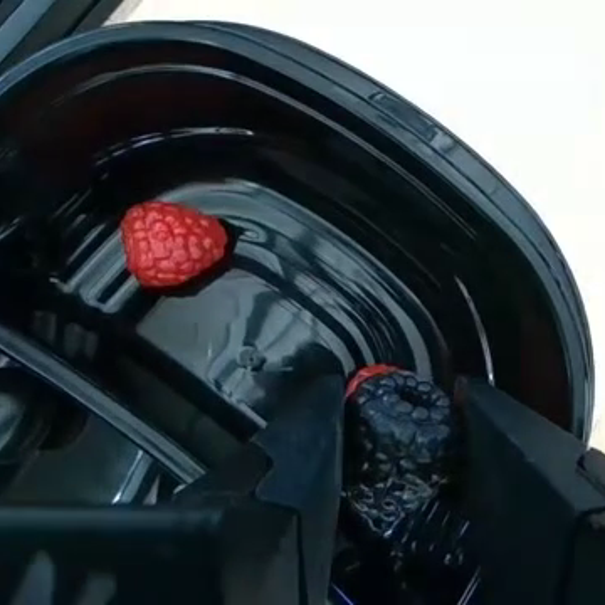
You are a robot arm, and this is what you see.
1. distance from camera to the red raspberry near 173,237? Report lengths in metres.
0.139m
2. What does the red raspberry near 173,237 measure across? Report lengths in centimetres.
2.6cm
